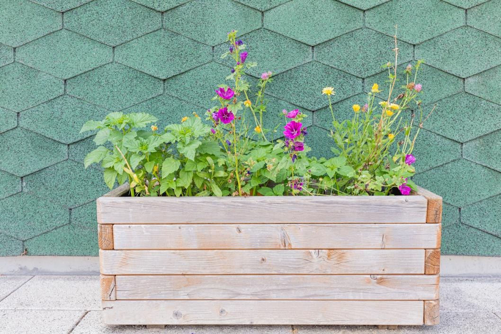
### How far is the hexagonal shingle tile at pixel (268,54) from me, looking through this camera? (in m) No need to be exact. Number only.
1.9

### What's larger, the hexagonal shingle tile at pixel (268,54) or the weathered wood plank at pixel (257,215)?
weathered wood plank

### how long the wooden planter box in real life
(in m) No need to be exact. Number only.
1.0

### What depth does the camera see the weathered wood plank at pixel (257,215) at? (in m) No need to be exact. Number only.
1.5

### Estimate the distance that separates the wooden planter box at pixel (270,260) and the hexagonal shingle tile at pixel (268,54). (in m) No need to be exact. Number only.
0.8

